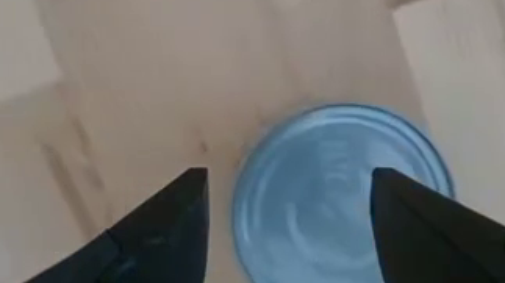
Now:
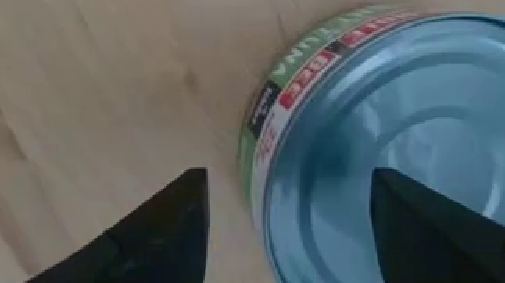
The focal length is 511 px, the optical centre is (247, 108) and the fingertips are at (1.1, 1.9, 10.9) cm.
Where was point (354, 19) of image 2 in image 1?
[300, 110]
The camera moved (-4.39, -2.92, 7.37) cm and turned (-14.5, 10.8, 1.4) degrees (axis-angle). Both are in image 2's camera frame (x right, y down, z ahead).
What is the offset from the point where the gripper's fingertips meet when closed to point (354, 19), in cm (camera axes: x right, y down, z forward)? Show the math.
Same point in image 1: (300, 110)
Lens distortion: small
Without the rotation = (300, 110) rotated by (14.5, -10.8, -1.4) degrees = (201, -22)
Shift in x = 201 − 354 = -153 px
Pixels from centre = 201 − 247 = -46 px
Depth = (focal length × move right − pixels from centre × move ahead) / shift = (511 × (-4.39) − (-46) × 7.37) / (-153) = (-2243.29 − (-339.02)) / (-153) = -1904.27 / (-153) = 12.4 cm
Right of the camera = (x − centre x) × depth / focal length = (354 − 247) × 12.4 / 511 = 2.6 cm
Down from the camera = (y − centre y) × depth / focal length = (19 − 108) × 12.4 / 511 = -2.2 cm
From the fingertips = (right, down, depth) − fingertips = (2.6, -2.2, 12.4) − (1.1, 1.9, 10.9) = (1.5, -4.1, 1.5) cm
Between the fingers? no
